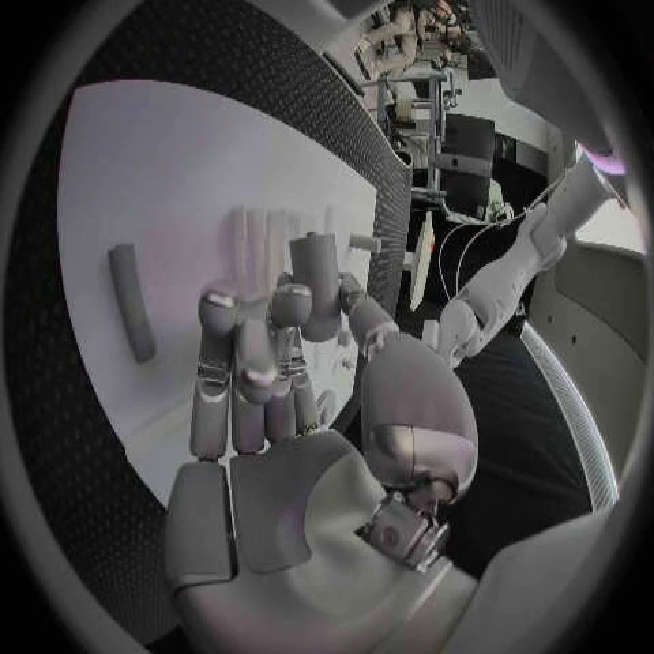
Question: Depth reading at the spot at (x=296, y=123) (cm)? No need to be exact.
Answer: 13 cm

Question: Depth reading at the spot at (x=243, y=132) (cm)? No need to be exact.
Answer: 9 cm

Question: Depth reading at the spot at (x=175, y=410) (cm)? No need to be exact.
Answer: 10 cm

